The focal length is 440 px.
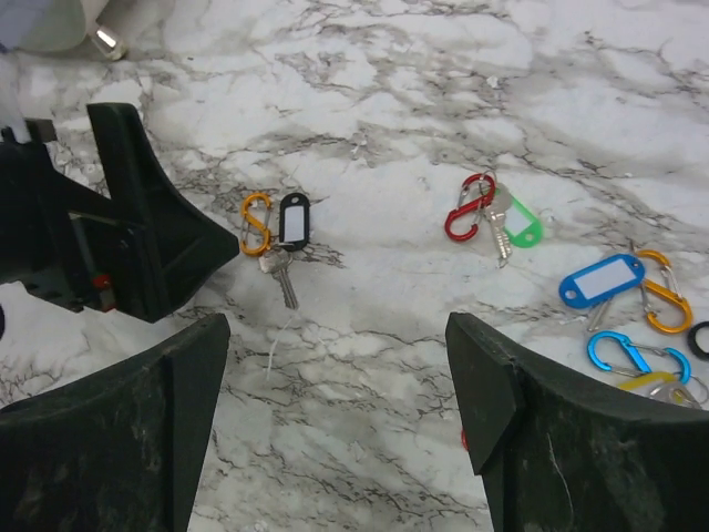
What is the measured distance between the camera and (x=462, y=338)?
133 mm

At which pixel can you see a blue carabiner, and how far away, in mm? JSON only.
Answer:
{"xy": [630, 354], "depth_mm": 238}

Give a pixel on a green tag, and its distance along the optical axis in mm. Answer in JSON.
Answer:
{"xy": [521, 228], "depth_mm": 282}

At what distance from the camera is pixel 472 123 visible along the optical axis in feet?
1.057

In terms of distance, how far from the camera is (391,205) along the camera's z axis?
12.14 inches

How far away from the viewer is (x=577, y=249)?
0.271 m

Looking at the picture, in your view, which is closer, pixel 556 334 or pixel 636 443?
pixel 636 443

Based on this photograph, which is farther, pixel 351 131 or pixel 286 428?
pixel 351 131

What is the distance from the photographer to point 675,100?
0.298 meters

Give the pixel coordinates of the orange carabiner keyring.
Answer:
[256, 223]

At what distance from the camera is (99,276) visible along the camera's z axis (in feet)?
0.699

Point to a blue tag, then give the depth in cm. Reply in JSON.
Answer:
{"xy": [602, 279], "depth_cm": 25.5}

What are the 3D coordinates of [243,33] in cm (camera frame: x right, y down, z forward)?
(-10.8, -22.2, 41.1)

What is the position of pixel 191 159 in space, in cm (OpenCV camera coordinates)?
(-13.8, -9.1, 36.1)

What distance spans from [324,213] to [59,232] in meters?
0.167

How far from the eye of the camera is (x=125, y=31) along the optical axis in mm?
447

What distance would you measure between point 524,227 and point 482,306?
0.060 m

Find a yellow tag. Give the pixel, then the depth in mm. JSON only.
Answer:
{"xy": [647, 381], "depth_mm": 228}

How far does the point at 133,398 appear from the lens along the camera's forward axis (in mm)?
86

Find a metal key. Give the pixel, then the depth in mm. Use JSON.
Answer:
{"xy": [284, 277], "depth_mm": 301}

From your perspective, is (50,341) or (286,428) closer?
(286,428)

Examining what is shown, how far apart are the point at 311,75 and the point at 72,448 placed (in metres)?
0.360

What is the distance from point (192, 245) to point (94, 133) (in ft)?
0.245
